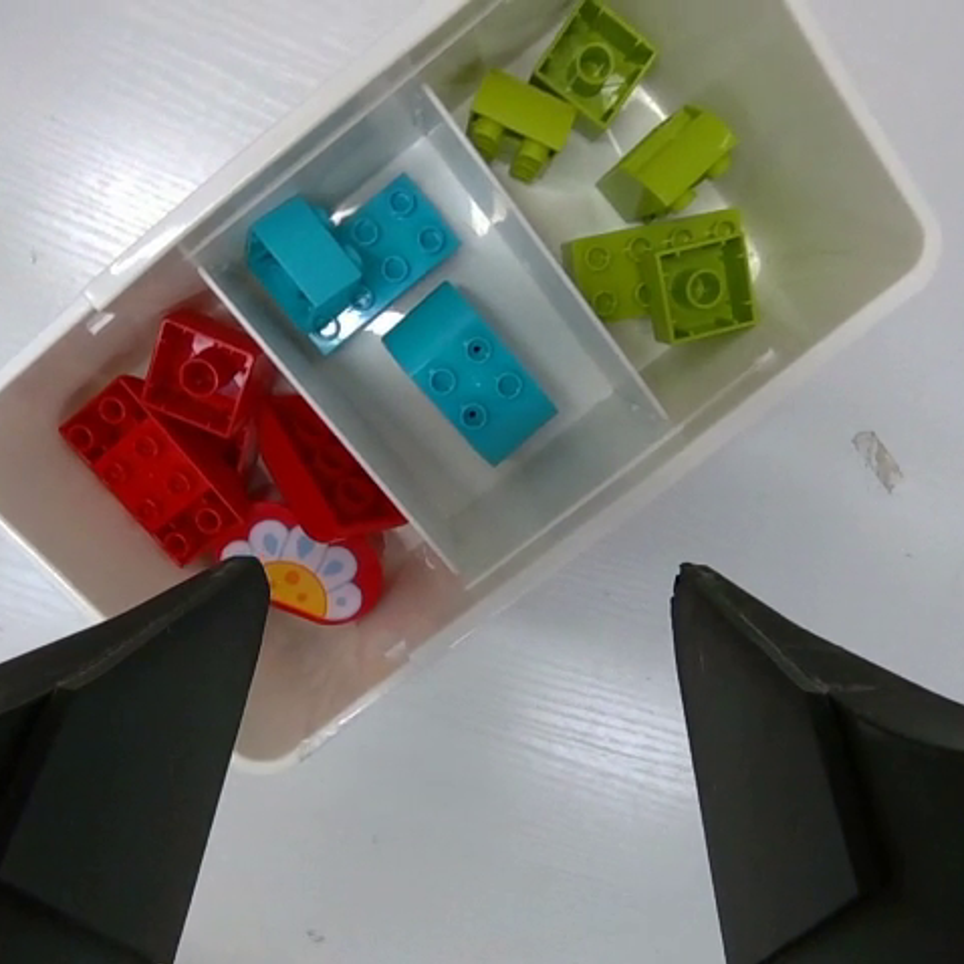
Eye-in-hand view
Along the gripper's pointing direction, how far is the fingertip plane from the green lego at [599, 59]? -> 213 mm
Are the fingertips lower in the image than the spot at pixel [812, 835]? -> No
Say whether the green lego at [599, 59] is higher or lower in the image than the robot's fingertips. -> Higher
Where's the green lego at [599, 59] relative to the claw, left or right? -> Right
